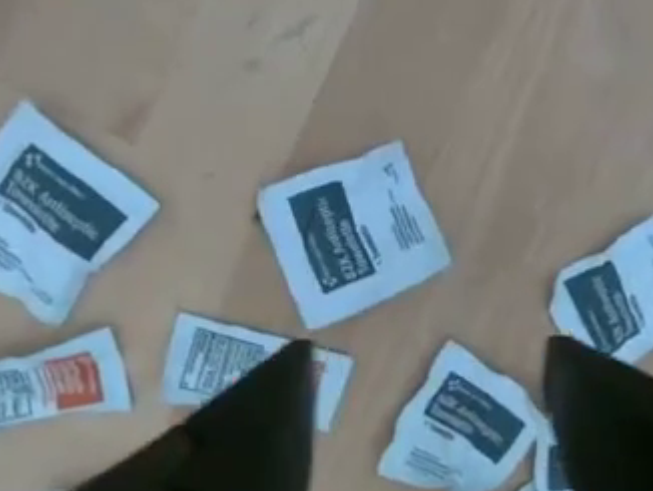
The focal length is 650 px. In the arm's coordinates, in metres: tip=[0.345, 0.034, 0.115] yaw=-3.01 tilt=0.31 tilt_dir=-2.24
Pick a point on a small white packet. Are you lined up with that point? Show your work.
Small white packet: at (357, 243)
Where the gripper would land: (319, 258)
Gap right in the image ~ 0.014 m
Gap up in the image ~ 0.005 m
Image right, in the arm's axes = (cos(yaw), sin(yaw)) = (cos(-3.01), sin(-3.01)) = (-0.991, -0.131)
Image up, in the arm's axes = (-sin(yaw), cos(yaw)) = (0.131, -0.991)
Move = gap right * image right + gap up * image up = 0.014 * (-0.991, -0.131) + 0.005 * (0.131, -0.991) = (-0.013, -0.007) m
New position = tip + move = (0.345, 0.034) + (-0.013, -0.007) = (0.332, 0.027) m
Distance to move = sqrt((-0.013)**2 + (-0.007)**2) = 0.015 m
Lined up (within 0.02 m)? 0.015 < 0.02, so yes
